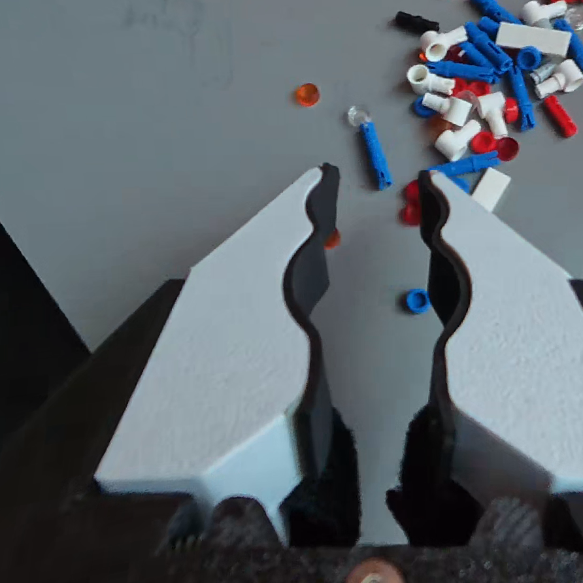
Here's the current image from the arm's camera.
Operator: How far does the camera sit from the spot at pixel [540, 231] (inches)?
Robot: 6.2 inches.
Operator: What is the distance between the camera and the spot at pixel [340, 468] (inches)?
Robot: 6.4 inches or so.
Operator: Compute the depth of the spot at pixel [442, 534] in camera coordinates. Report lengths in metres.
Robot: I'd say 0.151 metres.
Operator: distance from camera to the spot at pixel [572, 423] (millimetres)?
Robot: It's 66 millimetres away.
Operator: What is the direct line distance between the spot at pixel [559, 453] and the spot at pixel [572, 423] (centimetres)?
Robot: I'd say 0.5 centimetres.
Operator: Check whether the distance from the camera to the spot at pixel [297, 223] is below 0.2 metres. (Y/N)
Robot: Y.
